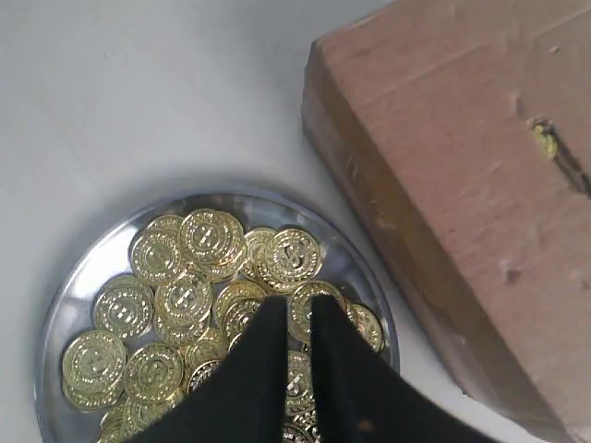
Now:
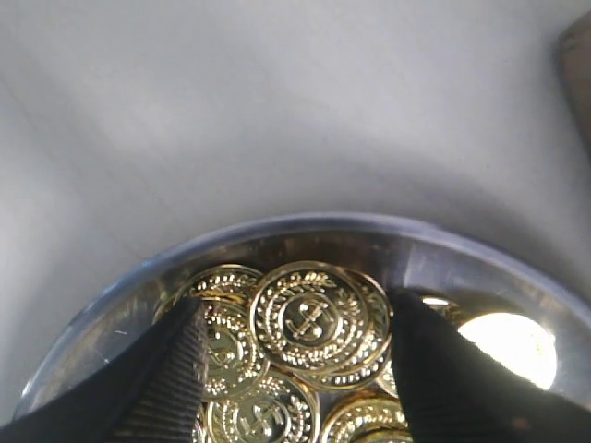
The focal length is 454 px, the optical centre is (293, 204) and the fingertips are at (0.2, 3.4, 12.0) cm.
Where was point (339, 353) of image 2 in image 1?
[219, 252]
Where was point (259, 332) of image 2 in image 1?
[182, 243]
